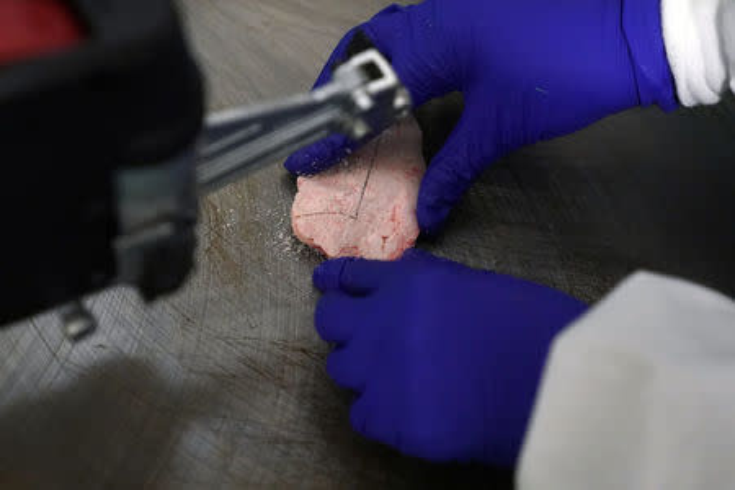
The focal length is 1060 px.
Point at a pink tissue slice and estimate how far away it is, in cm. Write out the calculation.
Pixel: (365, 198)
Opposite edges: (314, 247), (420, 146)
Span in pixels = sqrt((420 - 314)^2 + (247 - 146)^2) = 146 px
Actual span: about 8.3 cm
Depth = focal length * actual span / span in pixels = 1060 * 8.3 / 146 = 60.3 cm
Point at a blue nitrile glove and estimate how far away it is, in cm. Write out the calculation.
Pixel: (438, 351)
Opposite edges: (317, 306), (533, 391)
Span in pixels = sqrt((533 - 317)^2 + (391 - 306)^2) = 232 px
Actual span: about 11.3 cm
Depth = focal length * actual span / span in pixels = 1060 * 11.3 / 232 = 51.6 cm
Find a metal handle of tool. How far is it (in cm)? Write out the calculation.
Pixel: (301, 120)
Opposite edges: (198, 162), (399, 80)
Span in pixels = sqrt((399 - 198)^2 + (162 - 80)^2) = 217 px
Actual span: about 9.2 cm
Depth = focal length * actual span / span in pixels = 1060 * 9.2 / 217 = 44.9 cm
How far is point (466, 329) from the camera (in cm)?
51.9
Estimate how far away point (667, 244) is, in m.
0.621
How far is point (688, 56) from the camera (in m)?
0.579
